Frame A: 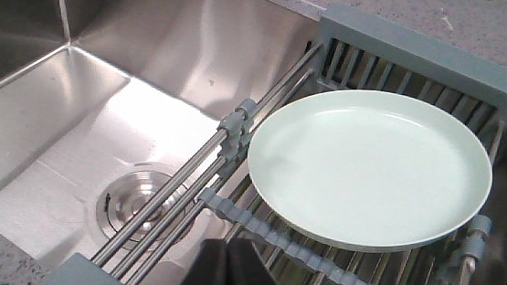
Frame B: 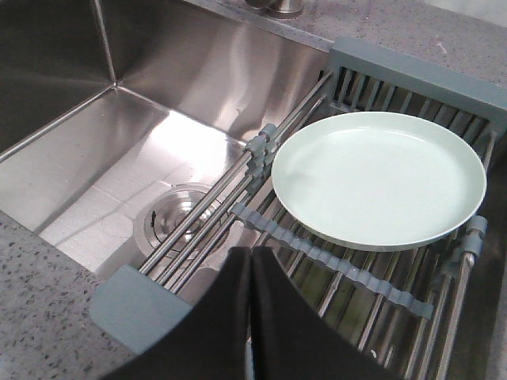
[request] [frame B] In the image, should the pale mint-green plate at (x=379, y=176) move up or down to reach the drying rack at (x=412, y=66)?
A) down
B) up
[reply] B
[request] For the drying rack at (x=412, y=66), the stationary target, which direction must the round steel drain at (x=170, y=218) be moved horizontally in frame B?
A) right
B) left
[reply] A
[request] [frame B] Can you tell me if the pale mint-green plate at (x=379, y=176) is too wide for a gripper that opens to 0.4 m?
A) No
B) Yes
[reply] A
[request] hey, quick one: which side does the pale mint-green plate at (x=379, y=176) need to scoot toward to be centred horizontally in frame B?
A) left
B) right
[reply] A
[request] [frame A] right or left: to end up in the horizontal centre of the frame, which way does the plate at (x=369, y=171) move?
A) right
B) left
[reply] B
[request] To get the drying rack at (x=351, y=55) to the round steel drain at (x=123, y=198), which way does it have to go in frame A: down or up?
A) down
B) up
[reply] A
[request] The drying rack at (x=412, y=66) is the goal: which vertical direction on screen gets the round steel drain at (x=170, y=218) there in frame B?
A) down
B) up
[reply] B
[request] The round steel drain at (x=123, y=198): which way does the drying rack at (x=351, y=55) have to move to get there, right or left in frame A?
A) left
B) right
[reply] A
